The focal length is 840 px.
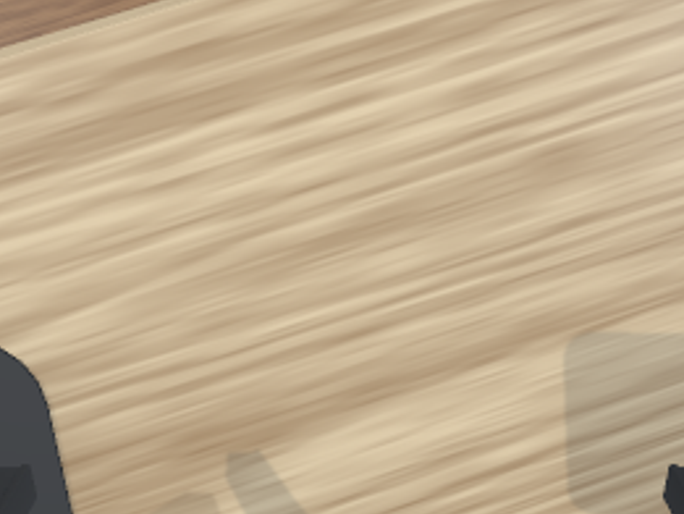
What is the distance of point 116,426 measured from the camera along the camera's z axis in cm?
16.2

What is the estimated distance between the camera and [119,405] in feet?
0.531

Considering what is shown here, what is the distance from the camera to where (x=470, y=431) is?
6.69 inches

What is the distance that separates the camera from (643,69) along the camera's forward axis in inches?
6.63

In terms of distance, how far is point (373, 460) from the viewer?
168 mm

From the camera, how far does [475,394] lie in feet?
0.556

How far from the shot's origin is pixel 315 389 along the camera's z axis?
0.544 ft
